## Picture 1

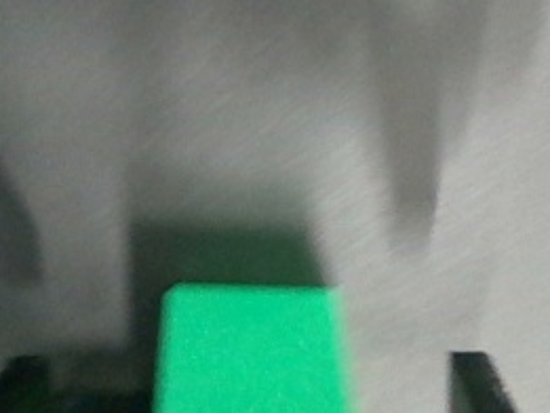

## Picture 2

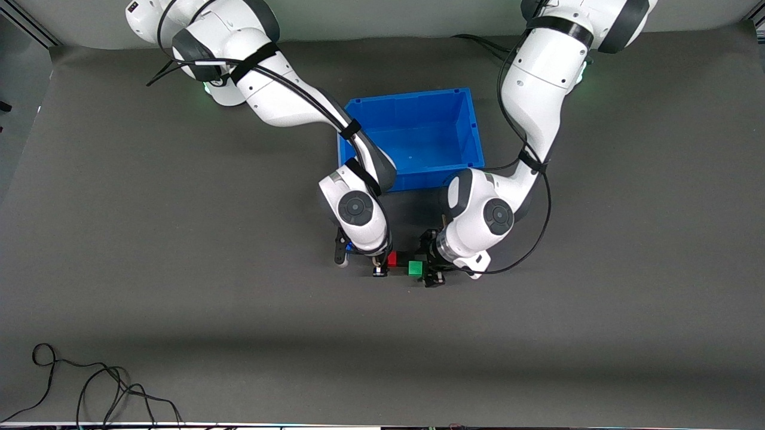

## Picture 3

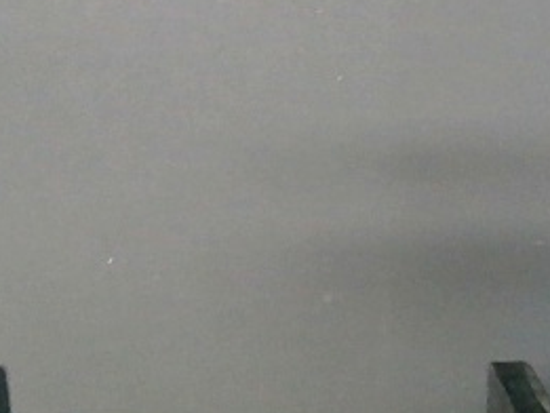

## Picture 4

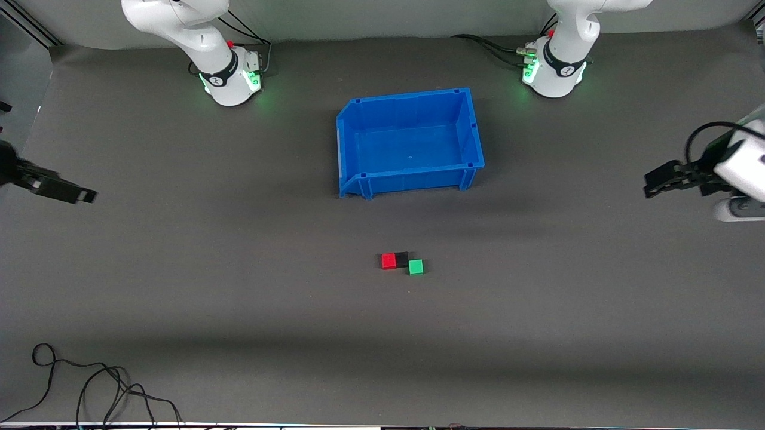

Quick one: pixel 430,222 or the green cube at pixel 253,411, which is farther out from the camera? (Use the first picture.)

Pixel 430,222

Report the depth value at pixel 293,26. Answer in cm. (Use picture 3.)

54.9 cm

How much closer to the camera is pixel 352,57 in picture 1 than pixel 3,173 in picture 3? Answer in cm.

45.0 cm

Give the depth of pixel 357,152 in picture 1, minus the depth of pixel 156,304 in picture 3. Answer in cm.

-46.2 cm

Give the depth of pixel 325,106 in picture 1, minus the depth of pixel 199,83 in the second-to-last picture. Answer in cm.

-41.6 cm

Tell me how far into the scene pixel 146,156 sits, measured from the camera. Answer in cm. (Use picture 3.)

58.3 cm

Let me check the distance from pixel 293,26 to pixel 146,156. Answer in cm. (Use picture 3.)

14.0 cm

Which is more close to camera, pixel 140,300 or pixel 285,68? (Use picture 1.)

Pixel 285,68

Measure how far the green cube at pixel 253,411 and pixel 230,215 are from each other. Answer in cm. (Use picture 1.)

3.9 cm

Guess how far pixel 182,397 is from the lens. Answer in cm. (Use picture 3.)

63.9 cm

